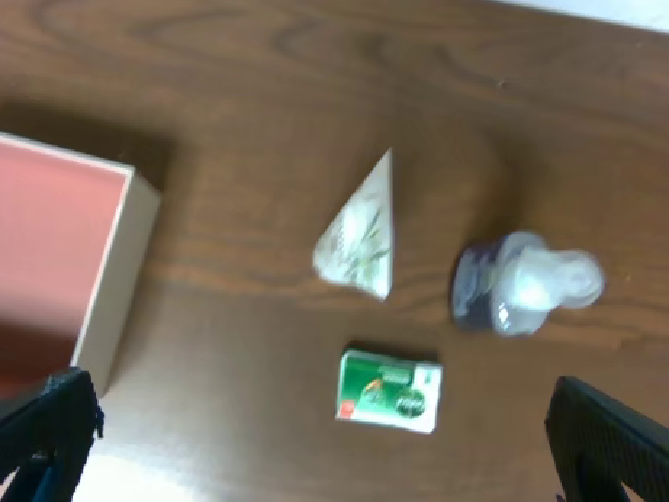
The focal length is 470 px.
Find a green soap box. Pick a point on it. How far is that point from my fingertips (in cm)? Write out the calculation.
Where the fingertips would meet: pixel (314, 411), depth ~ 9.5 cm
Green soap box: pixel (388, 386), depth ~ 40.6 cm
Forward = object depth - fingertip depth = 40.6 - 9.5 = 31.1 cm
Right of the fingertips ~ 6.3 cm
Down from the fingertips ~ 9.3 cm
Total distance = sqrt(forward**2 + right**2 + down**2) = sqrt(31.1**2 + 6.3**2 + 9.3**2) = 33.1 cm
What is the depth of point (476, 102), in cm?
48.3
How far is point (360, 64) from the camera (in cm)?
47.9
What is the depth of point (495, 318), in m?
0.36
